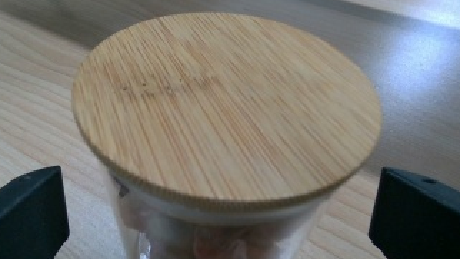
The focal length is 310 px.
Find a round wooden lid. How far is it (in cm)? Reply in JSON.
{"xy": [229, 110], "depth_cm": 7.2}
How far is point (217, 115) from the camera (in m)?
0.071
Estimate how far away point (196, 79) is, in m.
0.080
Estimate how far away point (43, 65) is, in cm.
23.0
